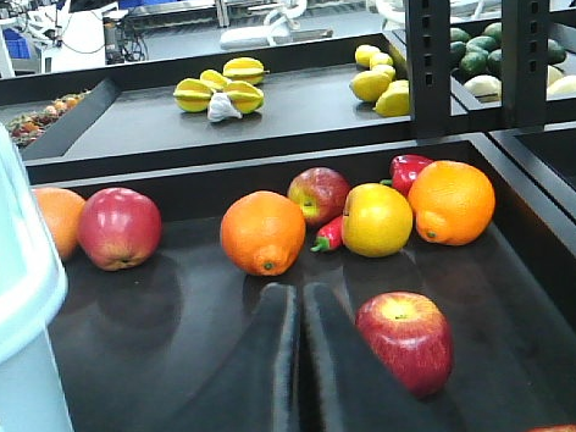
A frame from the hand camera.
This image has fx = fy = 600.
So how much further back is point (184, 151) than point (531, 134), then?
5.2 inches
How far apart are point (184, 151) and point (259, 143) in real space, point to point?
4.4 inches
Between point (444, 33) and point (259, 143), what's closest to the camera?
Point (444, 33)
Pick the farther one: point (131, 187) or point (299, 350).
Point (131, 187)
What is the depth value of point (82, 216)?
28.0 inches
